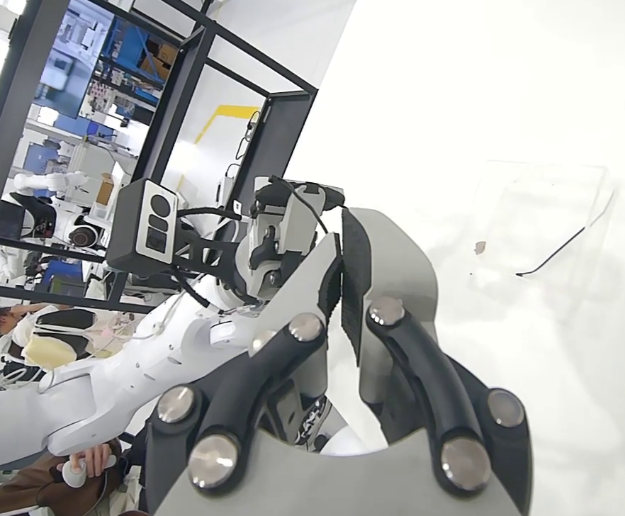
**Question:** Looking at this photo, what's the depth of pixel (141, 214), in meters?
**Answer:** 0.264m

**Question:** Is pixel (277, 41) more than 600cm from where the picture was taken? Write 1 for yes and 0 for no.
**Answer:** 0

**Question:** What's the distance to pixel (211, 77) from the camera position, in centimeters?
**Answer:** 392.2cm

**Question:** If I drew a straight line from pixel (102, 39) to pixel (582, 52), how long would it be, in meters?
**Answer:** 5.422m

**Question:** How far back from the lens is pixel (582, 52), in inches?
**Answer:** 10.2in

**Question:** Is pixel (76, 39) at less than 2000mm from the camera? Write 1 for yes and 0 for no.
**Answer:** 0

